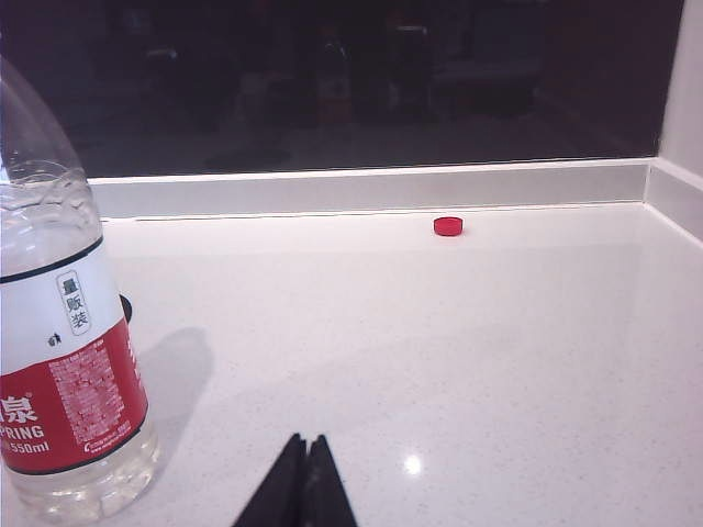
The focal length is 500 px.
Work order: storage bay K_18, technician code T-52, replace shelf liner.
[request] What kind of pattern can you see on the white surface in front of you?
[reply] It is glossy white with fine, faint speckles.
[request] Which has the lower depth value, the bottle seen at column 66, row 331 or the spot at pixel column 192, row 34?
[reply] the bottle seen at column 66, row 331
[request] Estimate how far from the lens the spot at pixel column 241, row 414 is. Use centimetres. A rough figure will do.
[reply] 30 cm
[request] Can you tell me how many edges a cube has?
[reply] 12 edges
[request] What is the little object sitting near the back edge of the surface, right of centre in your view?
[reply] A red cap
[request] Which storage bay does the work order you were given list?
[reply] K_18
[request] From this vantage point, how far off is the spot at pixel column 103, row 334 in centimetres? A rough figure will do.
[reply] 21 cm
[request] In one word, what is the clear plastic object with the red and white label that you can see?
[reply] Bottle
